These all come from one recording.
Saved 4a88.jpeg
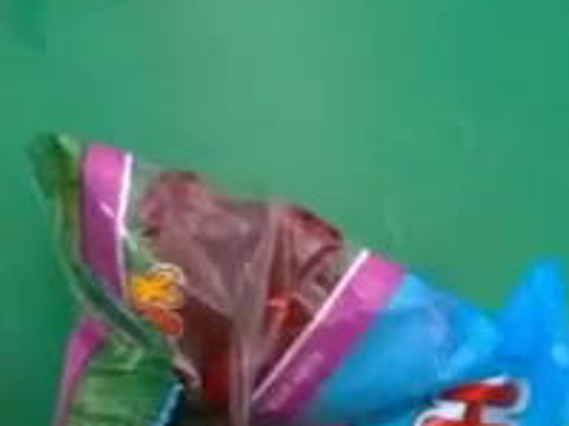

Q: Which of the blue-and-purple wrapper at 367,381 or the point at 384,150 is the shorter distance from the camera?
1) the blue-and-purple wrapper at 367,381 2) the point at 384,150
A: 1
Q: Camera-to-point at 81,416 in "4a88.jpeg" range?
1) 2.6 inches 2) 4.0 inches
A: 2
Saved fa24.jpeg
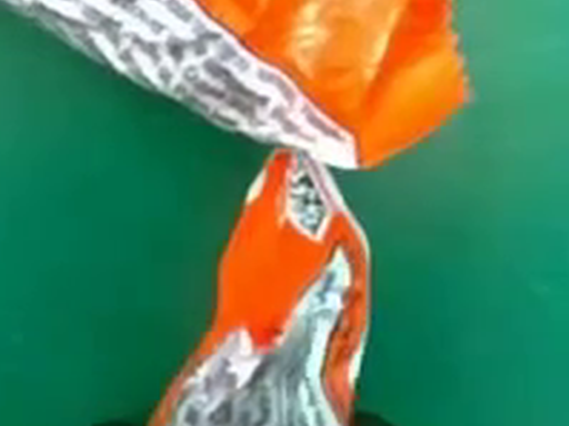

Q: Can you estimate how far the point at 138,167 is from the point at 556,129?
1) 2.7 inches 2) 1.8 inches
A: 2
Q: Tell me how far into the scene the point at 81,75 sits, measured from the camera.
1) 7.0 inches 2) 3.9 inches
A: 2
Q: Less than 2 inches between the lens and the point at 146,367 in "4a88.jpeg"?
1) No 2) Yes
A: 1
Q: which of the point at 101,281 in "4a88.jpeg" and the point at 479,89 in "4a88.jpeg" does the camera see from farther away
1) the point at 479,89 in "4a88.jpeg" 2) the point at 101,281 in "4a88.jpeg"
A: 1
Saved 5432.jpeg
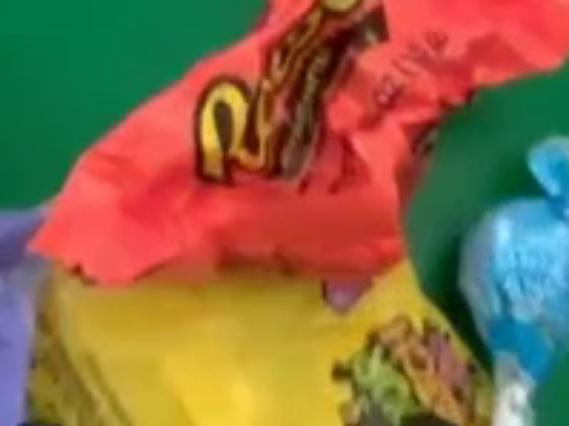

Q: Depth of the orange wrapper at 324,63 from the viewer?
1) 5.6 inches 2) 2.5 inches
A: 1
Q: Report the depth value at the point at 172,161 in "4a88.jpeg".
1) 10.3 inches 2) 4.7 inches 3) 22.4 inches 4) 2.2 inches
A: 2
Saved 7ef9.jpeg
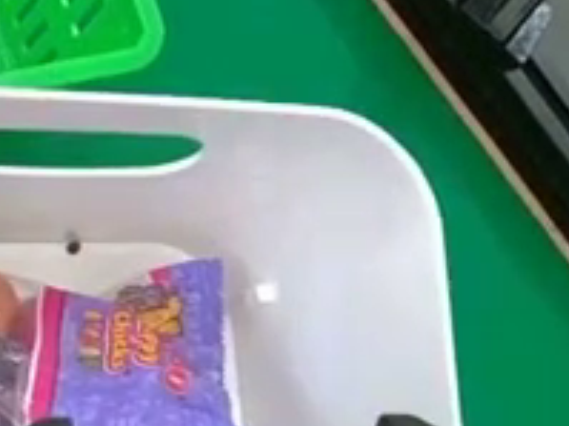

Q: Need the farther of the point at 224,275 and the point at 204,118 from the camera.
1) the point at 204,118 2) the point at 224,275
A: 2
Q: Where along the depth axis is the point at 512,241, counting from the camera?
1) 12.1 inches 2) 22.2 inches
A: 1
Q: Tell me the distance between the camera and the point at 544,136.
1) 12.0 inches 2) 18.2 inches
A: 1
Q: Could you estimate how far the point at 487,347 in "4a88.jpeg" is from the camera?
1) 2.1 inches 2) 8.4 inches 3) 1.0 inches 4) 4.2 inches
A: 4
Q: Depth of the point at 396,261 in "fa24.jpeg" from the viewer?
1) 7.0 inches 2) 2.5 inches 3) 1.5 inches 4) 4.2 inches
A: 4
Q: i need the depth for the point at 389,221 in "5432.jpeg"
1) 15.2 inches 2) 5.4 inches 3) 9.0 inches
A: 2
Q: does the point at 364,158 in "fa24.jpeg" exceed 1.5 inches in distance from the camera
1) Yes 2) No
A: 1
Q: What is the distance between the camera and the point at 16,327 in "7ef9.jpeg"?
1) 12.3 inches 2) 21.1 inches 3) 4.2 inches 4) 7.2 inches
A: 4
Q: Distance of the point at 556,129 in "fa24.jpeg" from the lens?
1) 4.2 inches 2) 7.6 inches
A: 1
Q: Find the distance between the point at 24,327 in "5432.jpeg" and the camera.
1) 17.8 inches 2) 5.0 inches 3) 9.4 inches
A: 2
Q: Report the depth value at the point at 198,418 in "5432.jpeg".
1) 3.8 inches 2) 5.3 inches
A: 2
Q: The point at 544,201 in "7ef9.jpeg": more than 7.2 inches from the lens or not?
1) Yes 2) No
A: 1
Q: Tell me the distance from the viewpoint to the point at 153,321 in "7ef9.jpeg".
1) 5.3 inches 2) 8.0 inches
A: 2
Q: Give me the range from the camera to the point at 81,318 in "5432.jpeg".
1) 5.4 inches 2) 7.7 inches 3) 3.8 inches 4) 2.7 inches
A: 1
